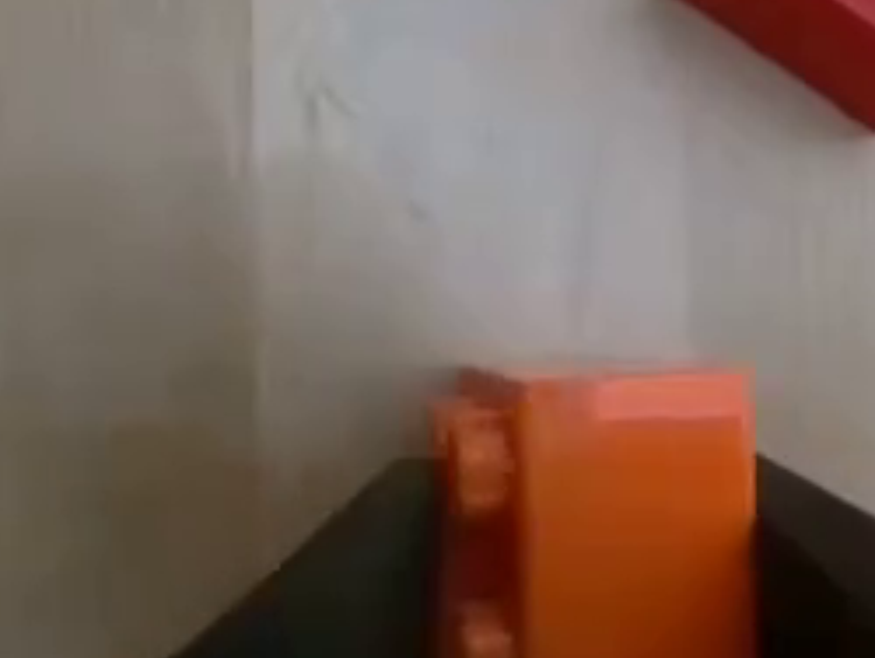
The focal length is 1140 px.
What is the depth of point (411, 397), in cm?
11.7
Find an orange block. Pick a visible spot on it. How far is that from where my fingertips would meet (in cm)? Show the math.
Where the fingertips would meet: pixel (565, 503), depth ≈ 10.9 cm
Orange block: pixel (593, 460), depth ≈ 8.7 cm
Ahead = object depth - fingertip depth = 8.7 - 10.9 = -2.2 cm
Right of the fingertips ≈ 0.0 cm
Down from the fingertips ≈ -0.7 cm
Distance = √(ahead² + right² + down²) = √((-2.2)² + 0.0² + (-0.7)²) = 2.3 cm
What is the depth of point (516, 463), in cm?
8.8
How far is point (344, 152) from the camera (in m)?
0.117
